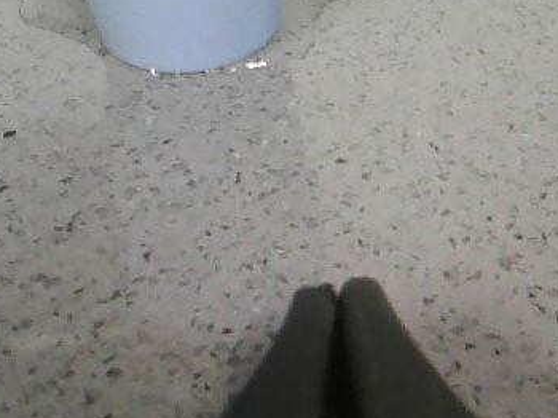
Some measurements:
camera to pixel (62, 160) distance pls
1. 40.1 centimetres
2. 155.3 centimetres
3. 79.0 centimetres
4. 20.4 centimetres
4.
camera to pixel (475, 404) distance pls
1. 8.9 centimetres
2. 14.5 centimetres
2.
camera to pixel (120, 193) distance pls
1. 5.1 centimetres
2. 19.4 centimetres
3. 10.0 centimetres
2.
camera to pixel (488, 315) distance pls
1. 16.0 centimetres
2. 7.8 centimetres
1.
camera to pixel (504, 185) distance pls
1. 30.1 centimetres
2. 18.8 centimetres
2.
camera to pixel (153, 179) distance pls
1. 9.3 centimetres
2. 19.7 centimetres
2.
